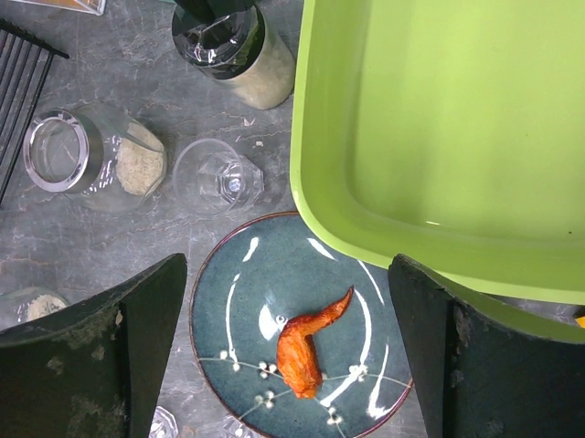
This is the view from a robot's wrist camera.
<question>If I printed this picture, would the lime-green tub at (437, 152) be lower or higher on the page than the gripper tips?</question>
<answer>higher</answer>
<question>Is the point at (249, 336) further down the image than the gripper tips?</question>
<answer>yes</answer>
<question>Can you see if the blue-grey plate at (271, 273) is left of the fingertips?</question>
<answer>yes</answer>
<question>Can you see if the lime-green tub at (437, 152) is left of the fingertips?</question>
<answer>no</answer>
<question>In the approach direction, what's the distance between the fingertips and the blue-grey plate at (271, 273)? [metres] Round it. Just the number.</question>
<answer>0.10</answer>
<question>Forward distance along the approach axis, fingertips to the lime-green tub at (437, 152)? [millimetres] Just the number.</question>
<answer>154</answer>
